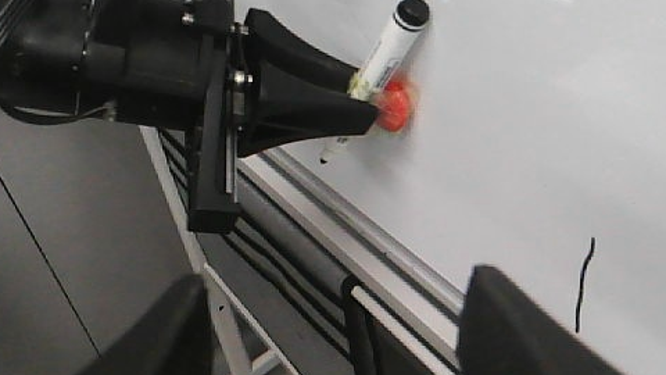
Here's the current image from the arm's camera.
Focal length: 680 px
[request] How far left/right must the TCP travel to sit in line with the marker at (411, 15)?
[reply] Around 3.4 centimeters to the right.
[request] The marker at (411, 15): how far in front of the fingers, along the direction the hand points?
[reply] Approximately 20.4 centimeters.
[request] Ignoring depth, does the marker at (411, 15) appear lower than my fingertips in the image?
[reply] No.
